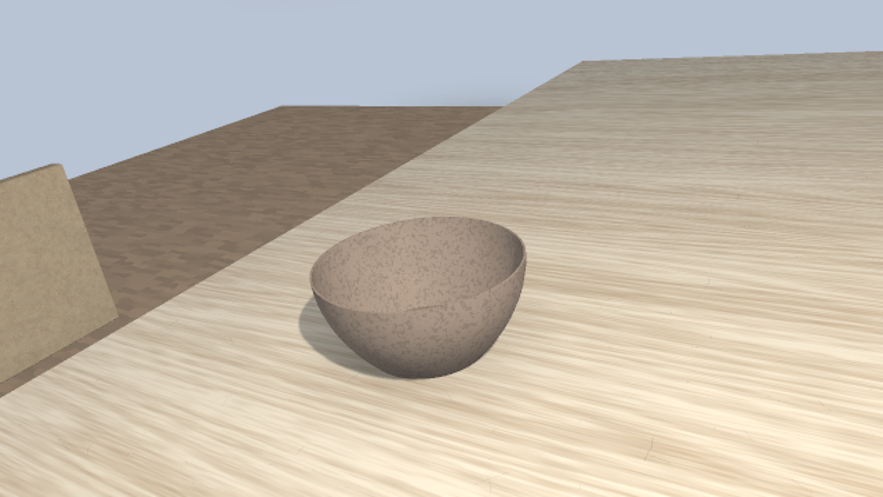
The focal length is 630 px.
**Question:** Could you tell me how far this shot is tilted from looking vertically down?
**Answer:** 66°

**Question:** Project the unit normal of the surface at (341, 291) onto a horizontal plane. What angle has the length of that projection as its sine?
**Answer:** 68°

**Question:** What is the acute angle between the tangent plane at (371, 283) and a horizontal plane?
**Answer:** 64°

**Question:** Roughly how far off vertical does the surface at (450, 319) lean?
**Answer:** 7°

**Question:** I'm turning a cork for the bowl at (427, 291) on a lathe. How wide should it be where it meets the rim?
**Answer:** 4.5in

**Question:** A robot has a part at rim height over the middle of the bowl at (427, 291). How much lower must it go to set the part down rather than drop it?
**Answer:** 2.0in

